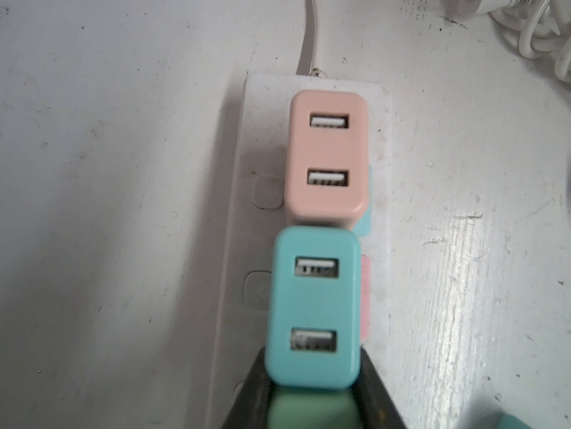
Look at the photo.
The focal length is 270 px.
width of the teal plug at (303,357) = 2.6 centimetres.
